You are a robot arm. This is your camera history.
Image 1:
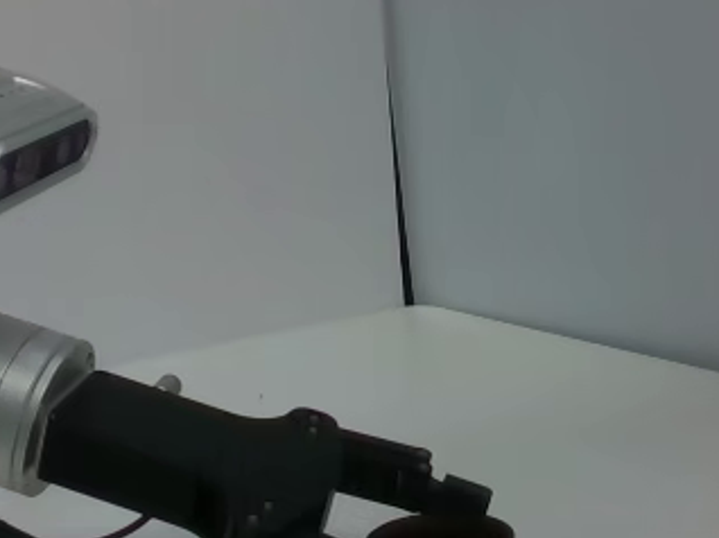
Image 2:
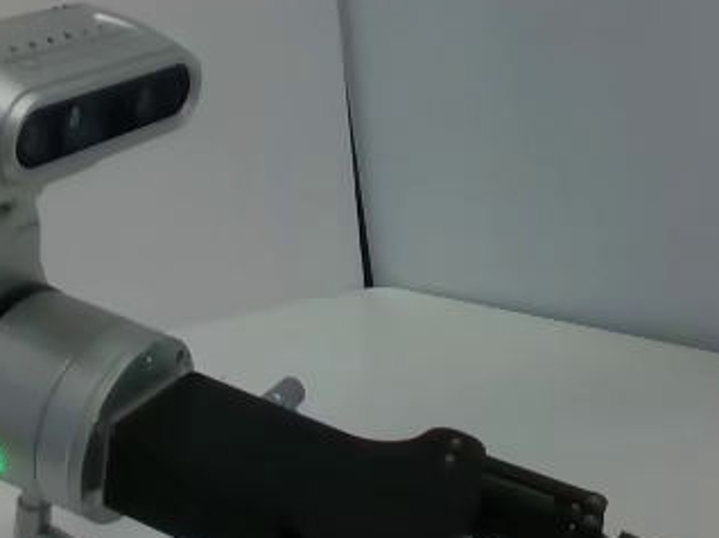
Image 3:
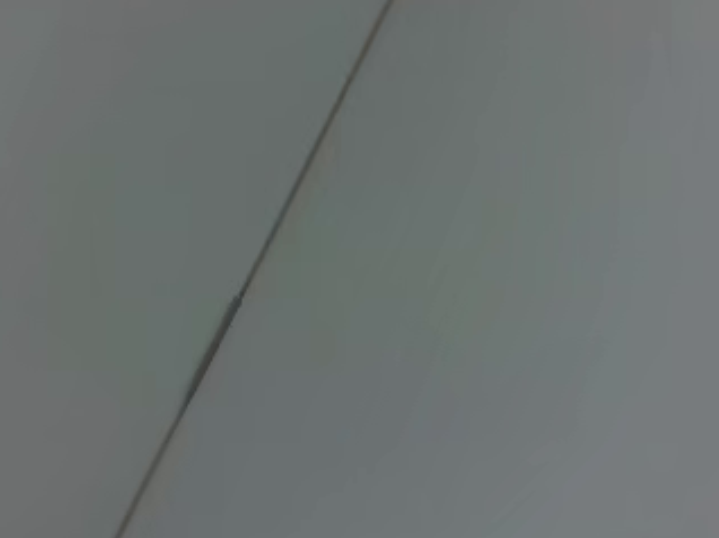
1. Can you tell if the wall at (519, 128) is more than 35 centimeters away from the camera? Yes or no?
yes
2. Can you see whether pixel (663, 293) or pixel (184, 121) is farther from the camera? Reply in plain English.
My answer is pixel (184, 121).
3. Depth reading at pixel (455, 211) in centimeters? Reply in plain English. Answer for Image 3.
Somewhere near 53.8 centimeters.
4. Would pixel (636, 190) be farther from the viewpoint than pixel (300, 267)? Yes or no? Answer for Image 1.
no
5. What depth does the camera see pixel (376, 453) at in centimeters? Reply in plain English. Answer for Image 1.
50.2 centimeters, roughly.
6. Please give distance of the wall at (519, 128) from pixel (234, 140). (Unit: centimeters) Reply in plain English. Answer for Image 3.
Roughly 14.7 centimeters in a straight line.
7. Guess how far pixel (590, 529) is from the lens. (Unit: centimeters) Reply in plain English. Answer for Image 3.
Somewhere near 46.8 centimeters.
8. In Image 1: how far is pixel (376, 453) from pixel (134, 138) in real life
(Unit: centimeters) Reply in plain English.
Straight line: 47.1 centimeters.
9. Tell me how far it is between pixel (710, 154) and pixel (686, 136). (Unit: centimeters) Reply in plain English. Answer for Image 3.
About 1.2 centimeters apart.
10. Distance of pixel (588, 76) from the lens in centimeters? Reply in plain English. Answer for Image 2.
That's 81.1 centimeters.
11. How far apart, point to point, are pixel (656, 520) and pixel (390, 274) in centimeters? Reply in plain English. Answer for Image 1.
Around 49.6 centimeters, point to point.
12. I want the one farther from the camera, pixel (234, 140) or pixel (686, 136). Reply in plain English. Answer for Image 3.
Looks like pixel (234, 140).
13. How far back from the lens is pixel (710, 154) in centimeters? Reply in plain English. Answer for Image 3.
Estimated at 48.0 centimeters.
